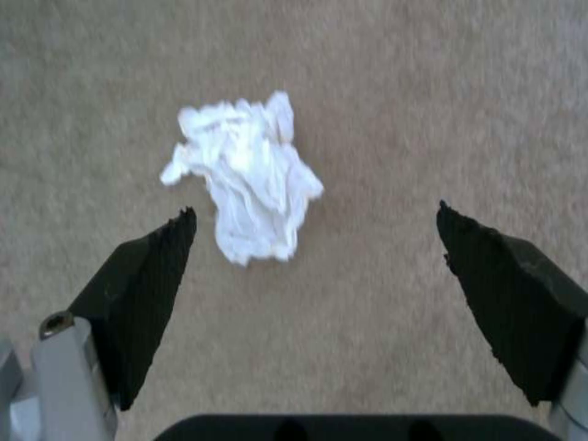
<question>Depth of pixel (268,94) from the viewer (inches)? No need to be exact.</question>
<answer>Approximately 9 inches.</answer>
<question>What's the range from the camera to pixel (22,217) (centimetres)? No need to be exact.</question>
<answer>Approximately 22 centimetres.</answer>
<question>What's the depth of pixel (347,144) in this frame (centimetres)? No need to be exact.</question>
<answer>Approximately 25 centimetres.</answer>
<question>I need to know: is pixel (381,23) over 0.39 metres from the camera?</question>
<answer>No.</answer>
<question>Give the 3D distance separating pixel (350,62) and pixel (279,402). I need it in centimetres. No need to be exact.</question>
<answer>Approximately 22 centimetres.</answer>
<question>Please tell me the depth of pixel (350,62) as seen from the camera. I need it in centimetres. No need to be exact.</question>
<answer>Approximately 25 centimetres.</answer>
